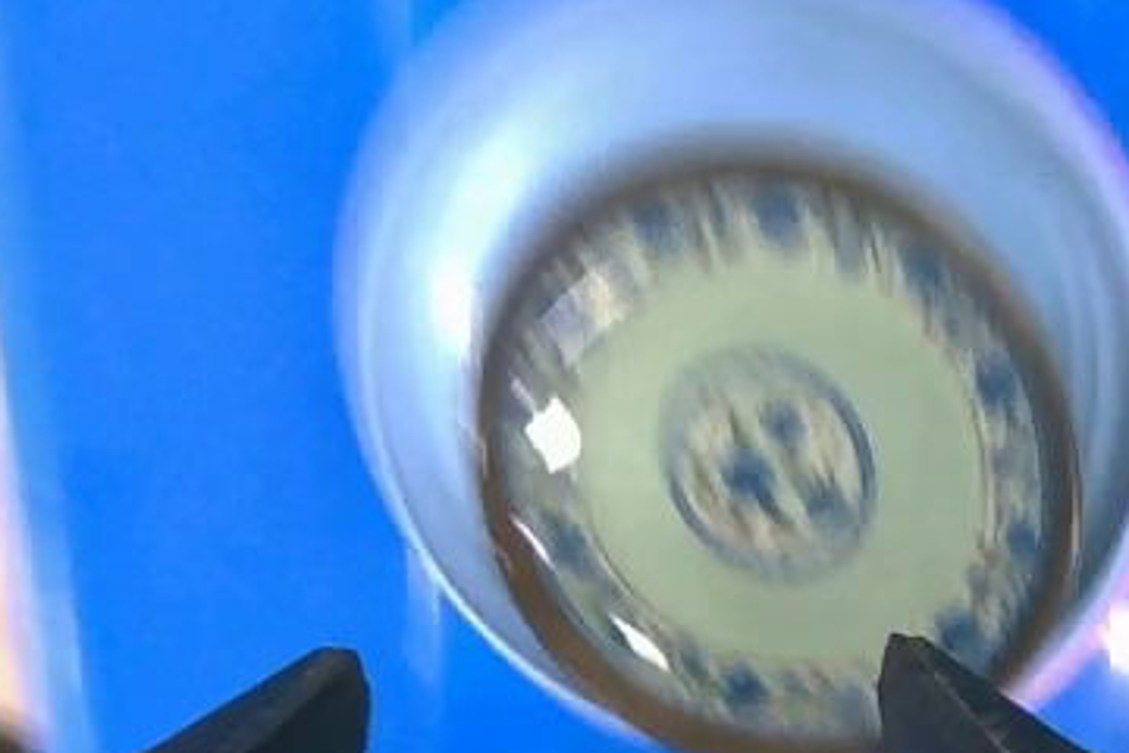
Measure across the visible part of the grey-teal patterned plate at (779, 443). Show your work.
True span ≈ 15.1 cm
Edge pixels: (484, 467), (1074, 467)
Apparent span = 1074 − 484 = 590 px
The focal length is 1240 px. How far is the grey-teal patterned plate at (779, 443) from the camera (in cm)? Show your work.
Depth = focal length × true span / apparent span = 1240 × 15.1 / 590 = 31.7 cm
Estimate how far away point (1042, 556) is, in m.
0.28
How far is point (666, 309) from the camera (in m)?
0.30
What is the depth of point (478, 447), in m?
0.33
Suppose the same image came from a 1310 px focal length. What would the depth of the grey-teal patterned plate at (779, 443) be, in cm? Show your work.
Depth = focal length × true span / apparent span = 1310 × 15.1 / 590 = 33.5 cm
